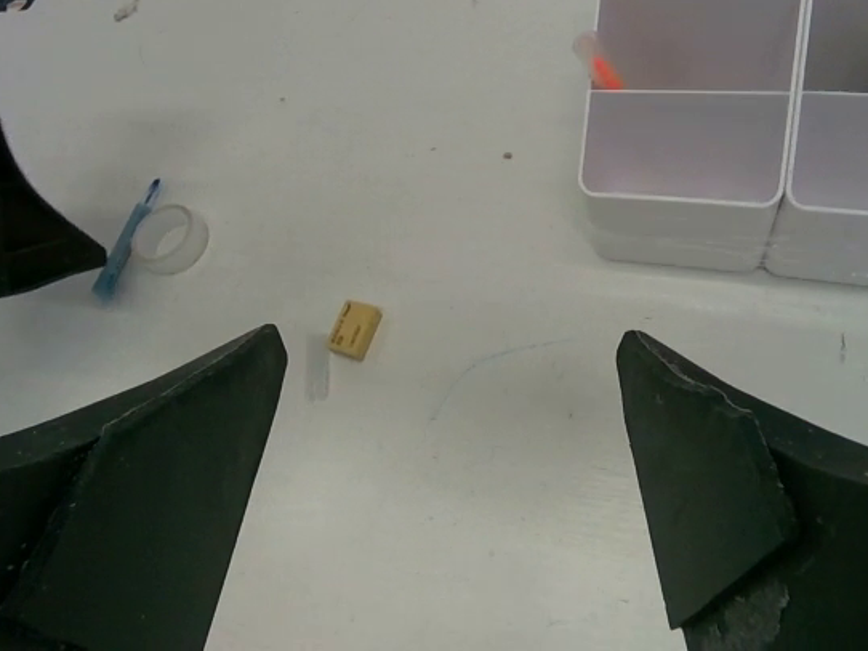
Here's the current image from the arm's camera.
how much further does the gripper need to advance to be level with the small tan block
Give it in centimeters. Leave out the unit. 13.4
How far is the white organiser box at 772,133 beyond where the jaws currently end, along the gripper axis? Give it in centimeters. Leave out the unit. 15.7
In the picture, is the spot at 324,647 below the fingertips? yes
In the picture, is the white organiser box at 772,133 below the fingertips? no
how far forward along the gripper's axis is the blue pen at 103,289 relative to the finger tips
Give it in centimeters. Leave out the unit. 19.9
